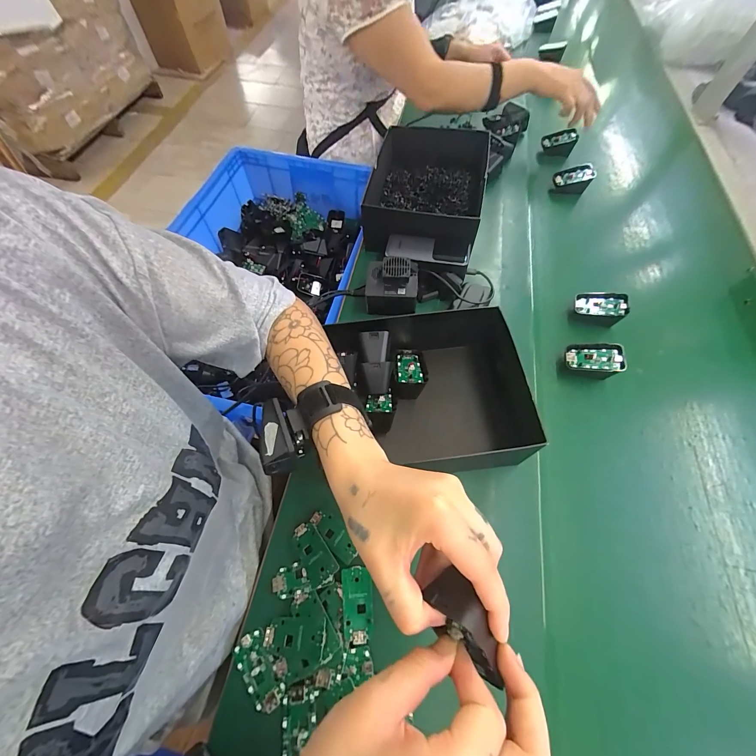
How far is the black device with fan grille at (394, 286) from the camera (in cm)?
49.1
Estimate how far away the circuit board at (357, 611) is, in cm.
32.6
